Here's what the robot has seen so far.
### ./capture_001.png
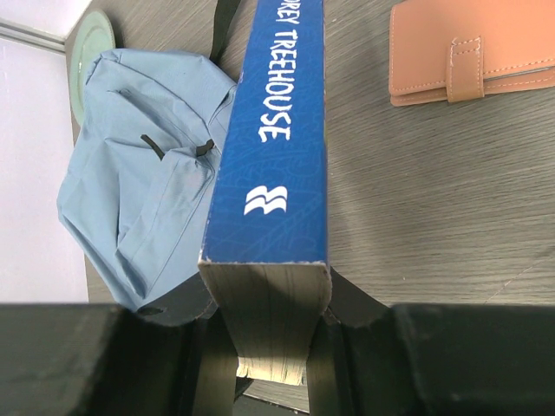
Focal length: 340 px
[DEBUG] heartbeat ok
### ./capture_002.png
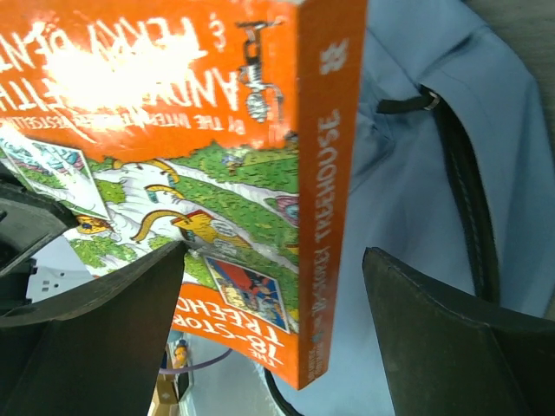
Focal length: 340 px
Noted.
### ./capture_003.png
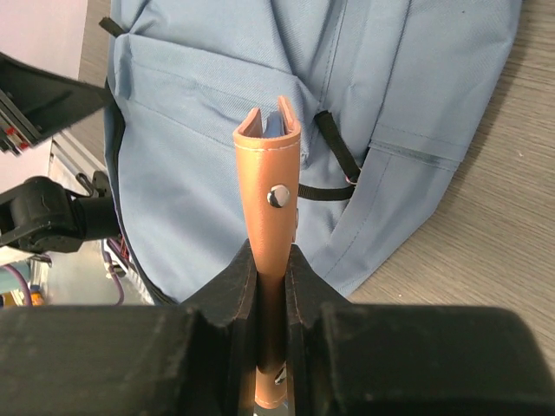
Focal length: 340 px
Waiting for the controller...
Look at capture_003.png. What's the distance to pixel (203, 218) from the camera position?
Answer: 299 mm
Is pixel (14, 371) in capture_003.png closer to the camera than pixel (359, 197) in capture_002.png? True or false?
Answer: true
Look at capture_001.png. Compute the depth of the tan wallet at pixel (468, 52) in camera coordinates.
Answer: 215 mm
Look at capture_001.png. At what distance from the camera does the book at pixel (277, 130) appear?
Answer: 82 mm
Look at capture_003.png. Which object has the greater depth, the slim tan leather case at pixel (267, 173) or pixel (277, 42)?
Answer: pixel (277, 42)
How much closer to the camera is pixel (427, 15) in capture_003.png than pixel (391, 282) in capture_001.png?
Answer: 96 mm
